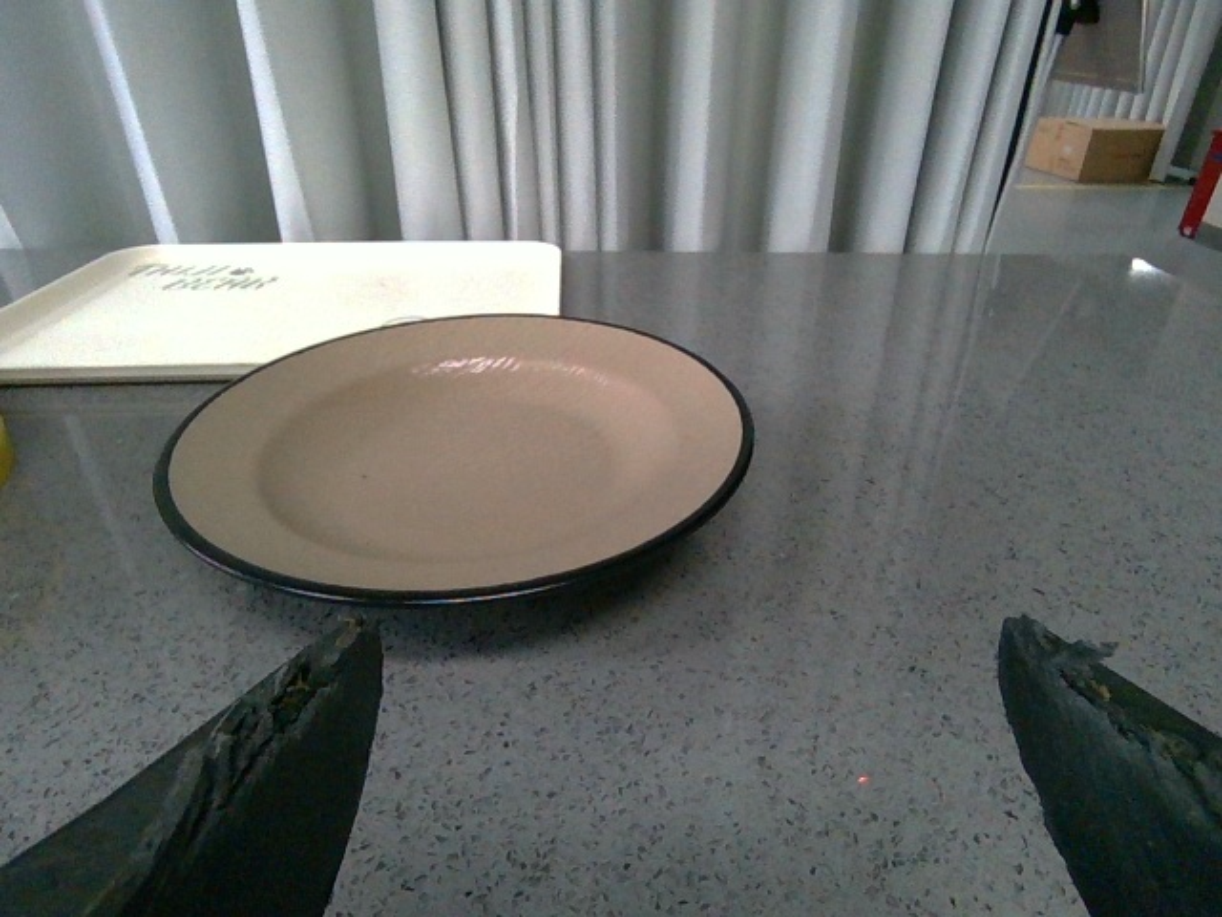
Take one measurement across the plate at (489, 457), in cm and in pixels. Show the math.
Physical span ≈ 21.2 cm
Edges: (156, 483), (752, 436)
Apparent span = √((752 − 156)² + (483 − 436)²) = 598 px
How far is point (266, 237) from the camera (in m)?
0.740
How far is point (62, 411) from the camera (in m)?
0.414
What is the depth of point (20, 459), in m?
0.370
